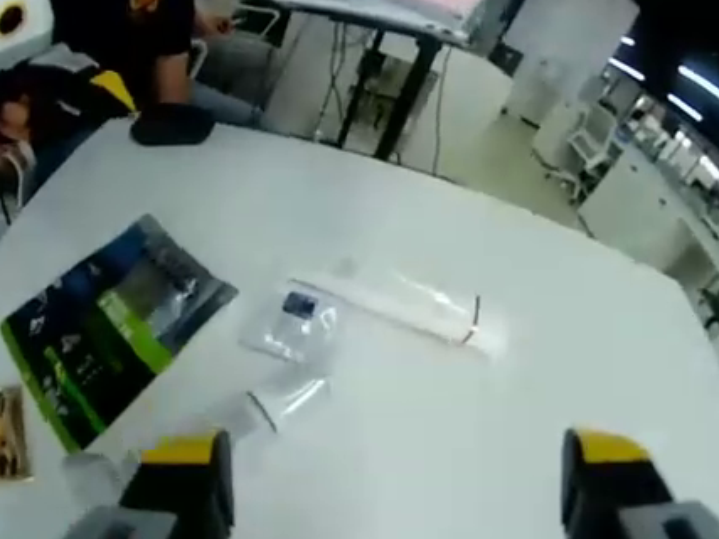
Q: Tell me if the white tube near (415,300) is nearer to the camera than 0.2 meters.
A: No
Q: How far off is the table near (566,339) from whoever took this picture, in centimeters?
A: 32.5 centimeters
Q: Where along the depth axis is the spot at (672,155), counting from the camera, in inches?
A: 127.2 inches
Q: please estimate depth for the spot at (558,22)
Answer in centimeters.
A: 296.0 centimeters
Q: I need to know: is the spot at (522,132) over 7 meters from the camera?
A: No
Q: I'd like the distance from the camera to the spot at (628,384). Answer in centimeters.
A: 31.0 centimeters
